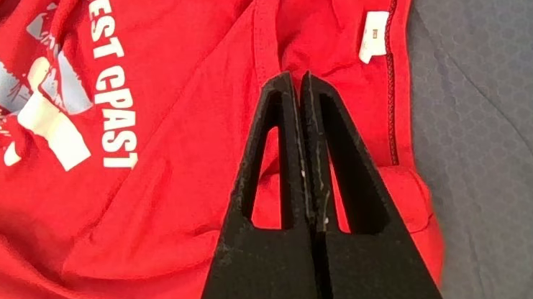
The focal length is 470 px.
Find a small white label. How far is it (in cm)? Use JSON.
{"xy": [377, 17], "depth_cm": 27.2}
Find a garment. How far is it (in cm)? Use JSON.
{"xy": [55, 14], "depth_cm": 31.1}
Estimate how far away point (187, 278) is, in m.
0.293
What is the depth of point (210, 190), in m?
0.287
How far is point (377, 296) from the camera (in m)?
0.073
